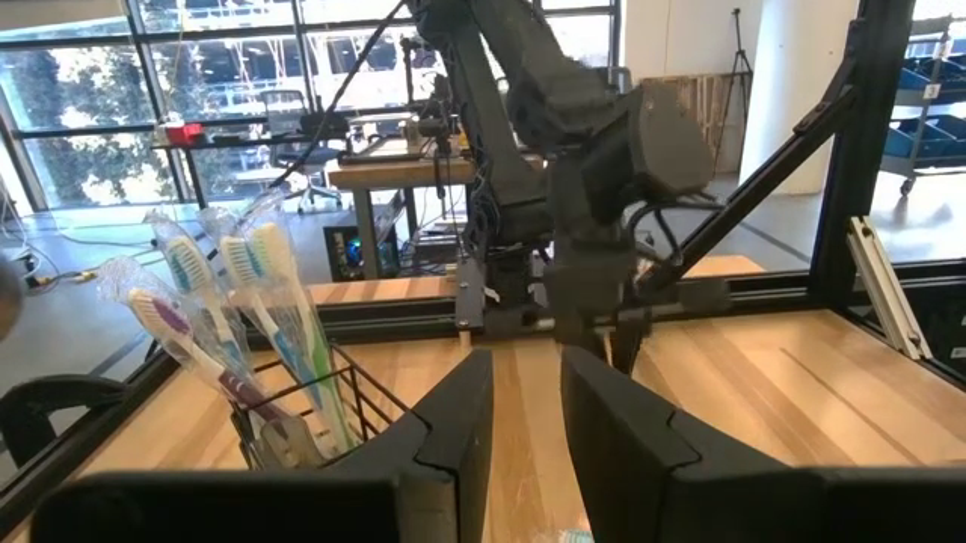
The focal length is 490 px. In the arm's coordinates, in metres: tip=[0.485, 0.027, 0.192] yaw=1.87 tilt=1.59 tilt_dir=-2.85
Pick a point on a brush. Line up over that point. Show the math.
Brush: pixel (192, 273)
Going straight down, the gripper lands: below the image
Gap right in the image ≈ -0.172 m
Gap up in the image ≈ 0.152 m
Image right, in the arm's axes = (cos(yaw), sin(yaw)) = (cos(1.87), sin(1.87)) = (-0.295, 0.956)
Image up, in the arm's axes = (-sin(yaw), cos(yaw)) = (-0.956, -0.295)
Move = gap right · image right + gap up · image up = -0.172 · (-0.295, 0.956) + 0.152 · (-0.956, -0.295) = (-0.095, -0.209) m
New position = tip + move = (0.485, 0.027) + (-0.095, -0.209) = (0.390, -0.182) m
Length of the move = √((-0.095)² + (-0.209)²) = 0.230 m
Lined up before moving (within 0.02 m)? 0.230 ≥ 0.02, so no
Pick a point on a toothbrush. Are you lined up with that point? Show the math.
Toothbrush: pixel (166, 323)
Going straight down, the gripper lands: below the image
Gap right in the image ≈ -0.164 m
Gap up in the image ≈ 0.112 m
Image right, in the arm's axes = (cos(yaw), sin(yaw)) = (cos(1.87), sin(1.87)) = (-0.295, 0.956)
Image up, in the arm's axes = (-sin(yaw), cos(yaw)) = (-0.956, -0.295)
Move = gap right · image right + gap up · image up = -0.164 · (-0.295, 0.956) + 0.112 · (-0.956, -0.295) = (-0.059, -0.190) m
New position = tip + move = (0.485, 0.027) + (-0.059, -0.190) = (0.426, -0.163) m
Length of the move = √((-0.059)² + (-0.190)²) = 0.199 m
Lined up (within 0.02 m)? 0.199 ≥ 0.02, so no
